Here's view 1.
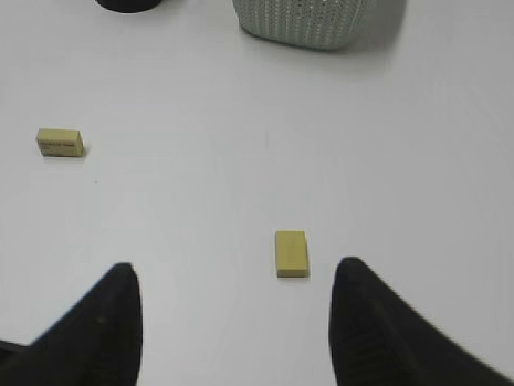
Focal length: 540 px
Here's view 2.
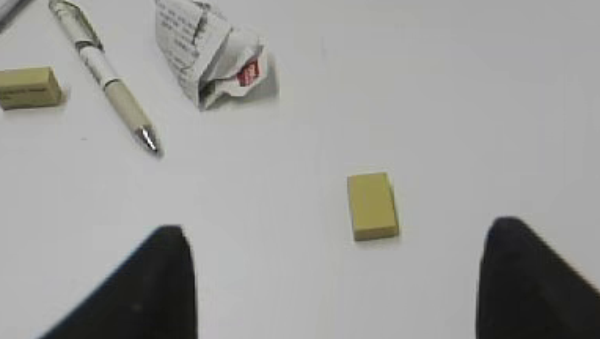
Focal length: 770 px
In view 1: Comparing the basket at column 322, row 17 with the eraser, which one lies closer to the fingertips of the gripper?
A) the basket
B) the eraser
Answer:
B
